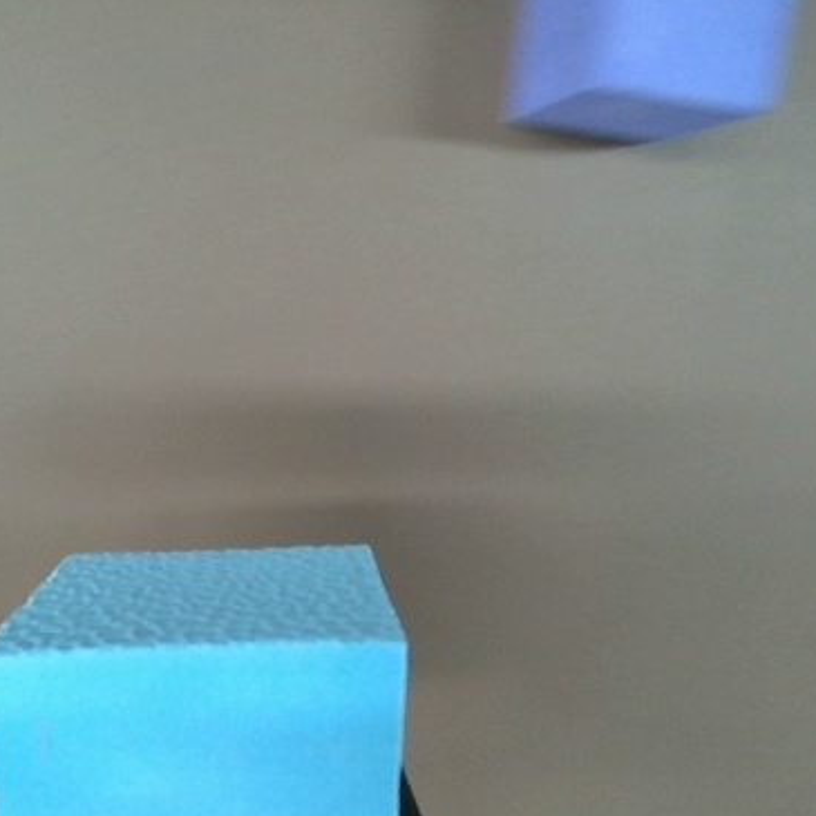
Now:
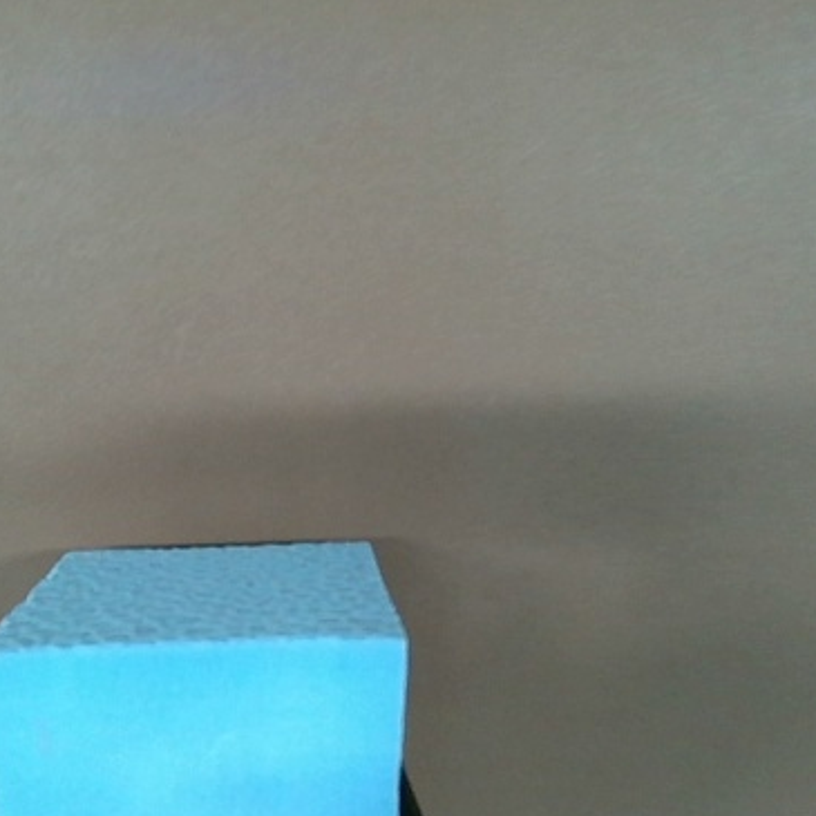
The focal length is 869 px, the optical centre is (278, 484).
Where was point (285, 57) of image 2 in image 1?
[618, 315]
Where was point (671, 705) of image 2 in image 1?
[747, 629]
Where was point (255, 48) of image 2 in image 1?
[606, 311]
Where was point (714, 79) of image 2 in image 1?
[799, 335]
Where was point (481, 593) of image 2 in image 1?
[669, 572]
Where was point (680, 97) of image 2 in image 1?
[784, 343]
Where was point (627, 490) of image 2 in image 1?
[739, 524]
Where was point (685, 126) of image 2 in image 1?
[784, 356]
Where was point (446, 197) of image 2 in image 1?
[678, 384]
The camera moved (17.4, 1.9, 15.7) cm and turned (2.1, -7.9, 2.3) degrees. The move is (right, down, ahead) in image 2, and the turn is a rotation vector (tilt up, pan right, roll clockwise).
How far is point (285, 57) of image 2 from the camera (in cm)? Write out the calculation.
Same point in image 1: (618, 315)
Lens distortion: small
Corrected for the turn = (618, 315) rotated by (-2.1, 7.9, -2.3) degrees = (755, 321)
Disparity in x = 755 - 285 = 470 px
Pixels from centre = 755 - 278 = 477 px
Depth = (focal length · move right - pixels from centre · move ahead) / disparity = (869 · 17.4 - 477 · 15.7) / 470 = (15120.6 - 7488.9) / 470 = 7631.7 / 470 = 16.2 cm
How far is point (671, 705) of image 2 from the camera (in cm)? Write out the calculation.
Same point in image 1: (747, 629)
Lens distortion: small
Corrected for the turn = (747, 629) rotated by (-2.1, 7.9, -2.3) degrees = (926, 654)
Disparity in x = 926 - 671 = 255 px
Pixels from centre = 926 - 278 = 648 px
Depth = (focal length · move right - pixels from centre · move ahead) / disparity = (869 · 17.4 - 648 · 15.7) / 255 = (15120.6 - 10173.6) / 255 = 4947 / 255 = 19.4 cm
